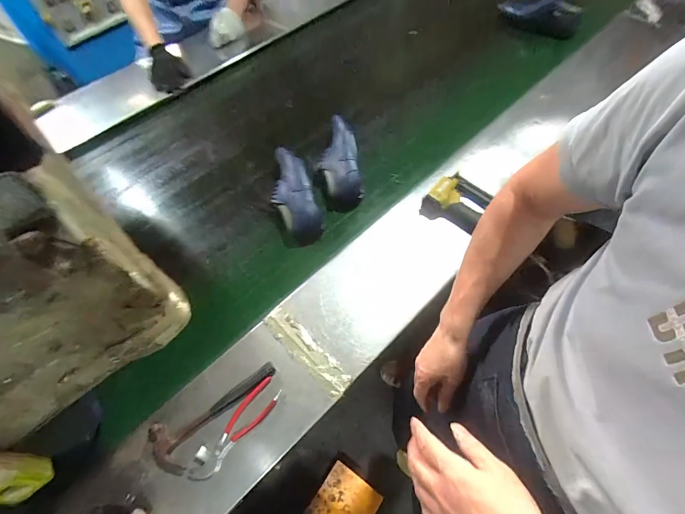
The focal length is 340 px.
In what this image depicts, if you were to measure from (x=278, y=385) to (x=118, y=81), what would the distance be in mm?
1136

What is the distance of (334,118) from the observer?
94.6 centimetres

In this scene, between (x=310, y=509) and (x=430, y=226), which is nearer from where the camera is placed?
(x=430, y=226)

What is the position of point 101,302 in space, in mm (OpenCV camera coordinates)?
(-181, 34, 253)

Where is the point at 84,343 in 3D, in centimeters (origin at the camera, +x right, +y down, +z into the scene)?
(-20.8, 7.0, 27.1)

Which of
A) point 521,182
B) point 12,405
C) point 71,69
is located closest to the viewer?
point 12,405

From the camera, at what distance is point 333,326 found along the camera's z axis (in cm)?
70.3

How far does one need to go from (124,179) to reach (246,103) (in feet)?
1.417

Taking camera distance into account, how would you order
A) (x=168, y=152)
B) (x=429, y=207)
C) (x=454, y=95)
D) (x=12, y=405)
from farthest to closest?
(x=454, y=95) → (x=168, y=152) → (x=429, y=207) → (x=12, y=405)

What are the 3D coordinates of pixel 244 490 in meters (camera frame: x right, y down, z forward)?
(-0.176, 0.420, 0.606)

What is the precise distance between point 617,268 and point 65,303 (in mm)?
408

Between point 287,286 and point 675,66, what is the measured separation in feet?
2.479

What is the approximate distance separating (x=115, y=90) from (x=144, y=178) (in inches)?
16.15

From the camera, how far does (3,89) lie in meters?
1.092

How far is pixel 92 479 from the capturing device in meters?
0.604

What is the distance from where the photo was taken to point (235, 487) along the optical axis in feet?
1.983

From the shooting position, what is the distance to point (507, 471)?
30.6cm

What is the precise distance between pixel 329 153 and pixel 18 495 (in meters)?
0.826

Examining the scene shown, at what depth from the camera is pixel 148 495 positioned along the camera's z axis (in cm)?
57.0

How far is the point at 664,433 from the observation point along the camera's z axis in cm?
22.8

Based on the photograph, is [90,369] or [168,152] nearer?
[90,369]

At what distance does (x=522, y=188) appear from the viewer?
0.417 m

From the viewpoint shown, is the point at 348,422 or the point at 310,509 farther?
the point at 348,422
